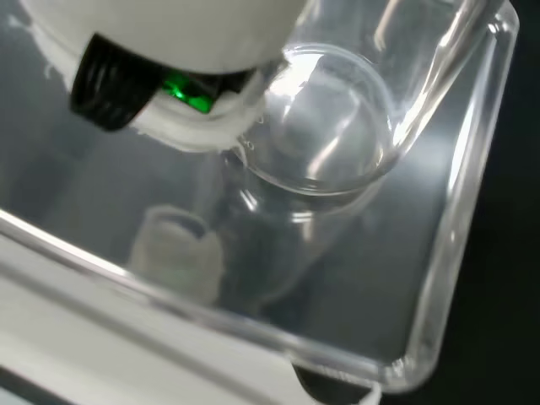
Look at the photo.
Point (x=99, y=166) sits 16.7 centimetres from the camera.
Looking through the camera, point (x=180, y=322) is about 16.2 centimetres away.
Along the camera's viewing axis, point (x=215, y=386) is 15.6 centimetres out.
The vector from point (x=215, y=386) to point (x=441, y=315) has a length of 7.1 centimetres.
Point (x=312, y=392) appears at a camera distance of 15.0 centimetres.
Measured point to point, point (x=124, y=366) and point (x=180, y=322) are 2.0 centimetres apart.
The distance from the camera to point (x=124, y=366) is 15.5 centimetres.
